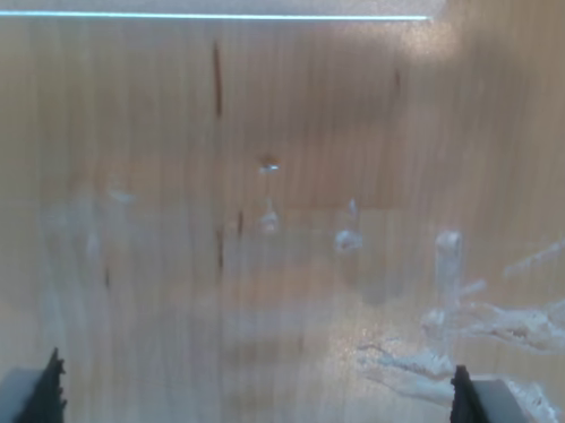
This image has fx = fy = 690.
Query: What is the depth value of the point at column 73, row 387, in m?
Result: 0.168 m.
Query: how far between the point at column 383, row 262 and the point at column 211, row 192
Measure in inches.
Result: 1.8 in.
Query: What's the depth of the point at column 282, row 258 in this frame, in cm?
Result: 16.5 cm.
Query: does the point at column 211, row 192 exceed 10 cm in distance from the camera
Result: Yes.
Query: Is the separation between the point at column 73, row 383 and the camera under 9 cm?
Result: No.
